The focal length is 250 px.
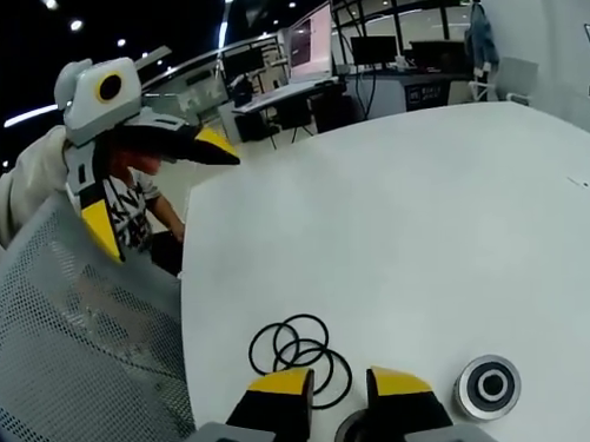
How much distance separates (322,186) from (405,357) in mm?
254

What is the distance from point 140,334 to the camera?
18.5cm

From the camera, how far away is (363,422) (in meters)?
0.094

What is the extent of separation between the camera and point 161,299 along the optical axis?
0.771 feet

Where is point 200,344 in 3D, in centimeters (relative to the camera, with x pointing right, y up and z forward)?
(-8.7, -10.4, 18.9)

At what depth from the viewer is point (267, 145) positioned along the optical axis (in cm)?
331.9

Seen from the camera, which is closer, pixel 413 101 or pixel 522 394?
pixel 522 394

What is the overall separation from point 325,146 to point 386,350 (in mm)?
411

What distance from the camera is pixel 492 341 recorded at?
4.48 inches

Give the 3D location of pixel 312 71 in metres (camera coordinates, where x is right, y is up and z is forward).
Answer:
(0.034, 0.446, 0.644)

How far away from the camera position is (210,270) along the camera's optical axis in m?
0.268

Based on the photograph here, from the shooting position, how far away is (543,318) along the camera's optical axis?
104 mm

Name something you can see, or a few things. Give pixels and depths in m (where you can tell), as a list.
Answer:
- metal wheel [358, 439]: 0.087 m
- loose rubber rings [298, 351]

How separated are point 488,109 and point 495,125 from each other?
21.3cm

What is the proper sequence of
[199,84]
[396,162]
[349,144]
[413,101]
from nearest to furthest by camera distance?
[396,162] < [349,144] < [413,101] < [199,84]

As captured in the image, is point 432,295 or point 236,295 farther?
point 236,295

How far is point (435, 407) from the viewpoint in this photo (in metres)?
0.052

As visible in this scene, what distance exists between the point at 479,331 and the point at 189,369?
0.231 m
